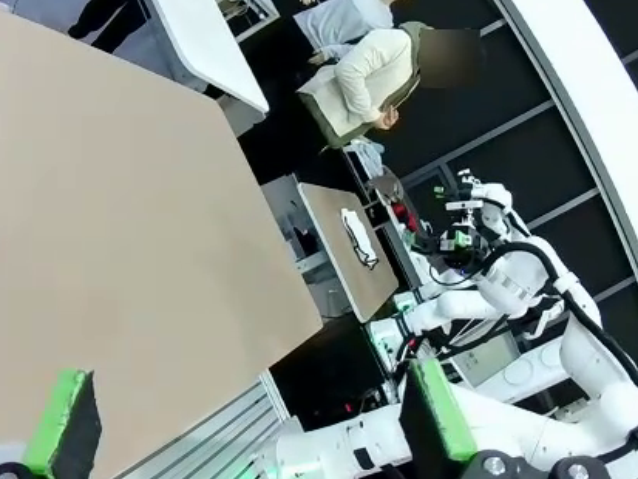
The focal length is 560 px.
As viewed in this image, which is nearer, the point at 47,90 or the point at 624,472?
the point at 47,90

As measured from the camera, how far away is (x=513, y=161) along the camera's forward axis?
478.9 cm

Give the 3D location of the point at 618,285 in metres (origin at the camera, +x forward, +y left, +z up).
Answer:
(4.528, -2.697, -0.418)

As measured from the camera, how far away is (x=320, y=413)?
2.255m

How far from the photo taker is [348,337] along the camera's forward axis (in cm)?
219.0

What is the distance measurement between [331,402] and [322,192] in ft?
2.960

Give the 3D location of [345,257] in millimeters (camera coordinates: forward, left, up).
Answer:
(2295, -109, -73)

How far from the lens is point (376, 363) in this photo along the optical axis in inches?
82.00

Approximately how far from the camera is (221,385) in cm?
73.9

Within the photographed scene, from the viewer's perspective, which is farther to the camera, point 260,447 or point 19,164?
point 260,447

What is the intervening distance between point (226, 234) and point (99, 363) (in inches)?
18.79

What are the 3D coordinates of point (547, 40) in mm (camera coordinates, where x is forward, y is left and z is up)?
(4387, -2023, 1684)

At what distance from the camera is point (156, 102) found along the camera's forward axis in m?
0.959

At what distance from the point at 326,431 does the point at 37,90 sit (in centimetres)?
80.2

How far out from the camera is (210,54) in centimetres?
148.3

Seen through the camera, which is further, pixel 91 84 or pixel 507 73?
pixel 507 73

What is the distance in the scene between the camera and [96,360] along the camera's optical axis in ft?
1.743

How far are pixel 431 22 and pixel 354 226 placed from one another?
3051 mm

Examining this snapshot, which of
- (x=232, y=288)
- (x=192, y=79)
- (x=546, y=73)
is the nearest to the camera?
(x=232, y=288)

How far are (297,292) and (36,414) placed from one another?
31.29 inches

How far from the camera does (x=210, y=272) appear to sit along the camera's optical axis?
86.2 centimetres

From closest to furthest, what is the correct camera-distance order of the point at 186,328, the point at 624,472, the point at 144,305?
the point at 144,305, the point at 186,328, the point at 624,472

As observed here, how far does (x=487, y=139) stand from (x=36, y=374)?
4822mm
